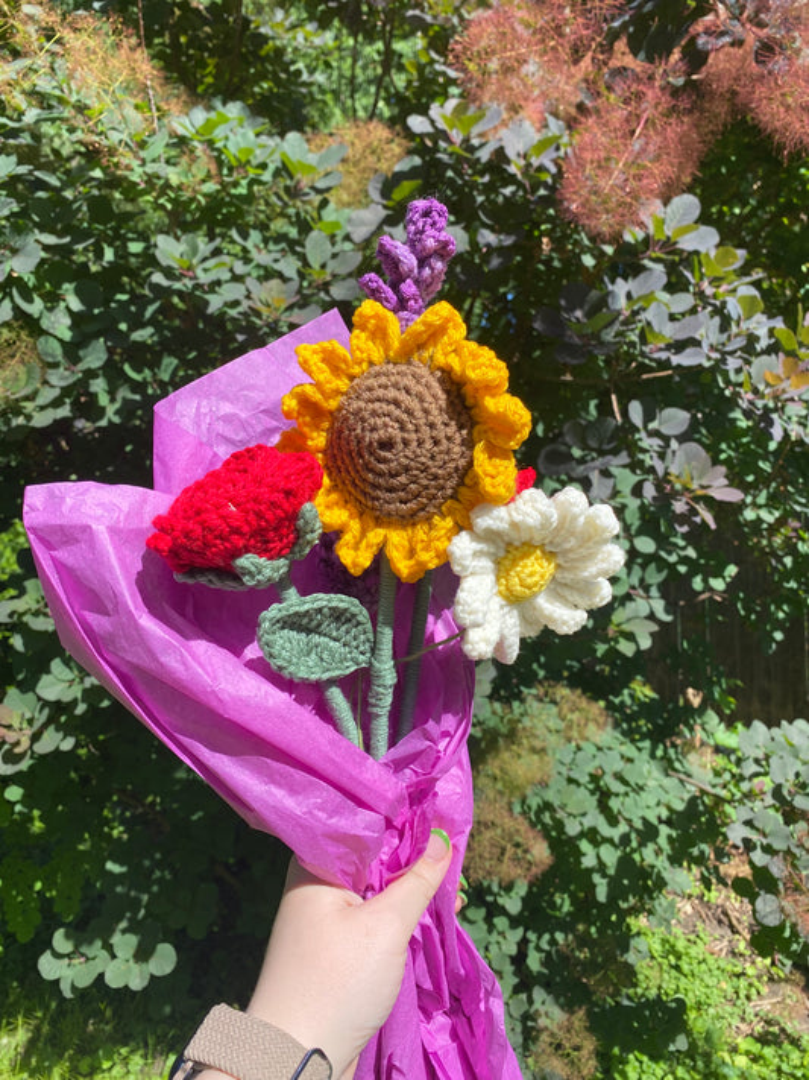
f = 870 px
Range to the white crocheted daisy?
A. 226 millimetres B. 87 millimetres C. 364 millimetres D. 140 millimetres

C

What distance is the red crocheted carnation at <237, 511> from the camera at?
A. 175 millimetres B. 91 millimetres C. 335 millimetres D. 48 millimetres

C

how far is it the red crocheted carnation at <237, 511> to the purple crocheted lavender stem at <412, 262>
A. 138 millimetres B. 95 millimetres C. 66 millimetres D. 199 millimetres

A

In this picture, how far from the camera is the brown crocheted sunflower center at <401, 441>?
A. 347 millimetres B. 234 millimetres C. 515 millimetres D. 765 millimetres

A

depth of the green crocheted stem at <383, 663>
A. 822 millimetres B. 185 millimetres C. 390 millimetres D. 88 millimetres

C

How far is the purple crocheted lavender stem at <412, 262> from me, looking through this camera?
A. 100 millimetres B. 195 millimetres C. 382 millimetres D. 749 millimetres

C

the camera and the crocheted sunflower less than 500 millimetres apart?
A. No B. Yes

B

